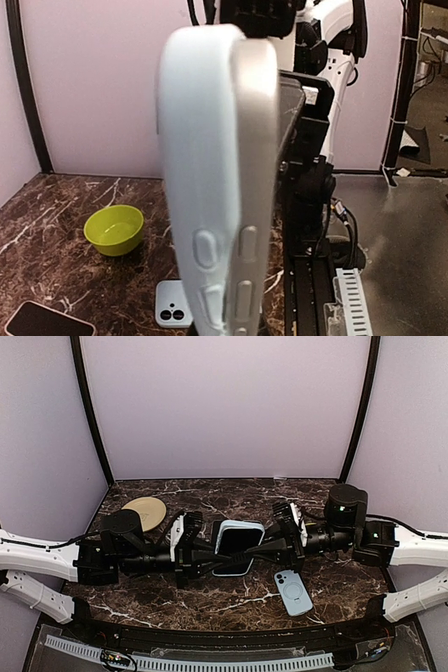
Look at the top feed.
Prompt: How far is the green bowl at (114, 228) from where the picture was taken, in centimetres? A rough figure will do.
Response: 53 cm

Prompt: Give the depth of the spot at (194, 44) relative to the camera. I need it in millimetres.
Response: 40 mm

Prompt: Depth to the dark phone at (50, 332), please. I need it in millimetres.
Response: 324 mm

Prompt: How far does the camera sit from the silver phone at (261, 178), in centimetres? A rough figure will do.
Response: 4 cm

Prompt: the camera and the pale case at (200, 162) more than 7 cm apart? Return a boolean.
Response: false

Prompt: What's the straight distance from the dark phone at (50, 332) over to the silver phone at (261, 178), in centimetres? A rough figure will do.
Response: 45 cm

